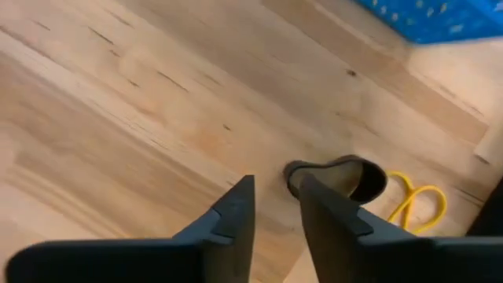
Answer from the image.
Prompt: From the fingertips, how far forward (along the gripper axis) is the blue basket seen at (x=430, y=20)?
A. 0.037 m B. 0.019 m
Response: A

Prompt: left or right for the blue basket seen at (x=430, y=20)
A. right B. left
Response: A

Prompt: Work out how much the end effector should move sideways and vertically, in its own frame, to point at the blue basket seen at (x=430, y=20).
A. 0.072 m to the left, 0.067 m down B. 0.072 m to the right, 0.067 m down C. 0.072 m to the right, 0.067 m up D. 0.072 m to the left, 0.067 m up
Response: C

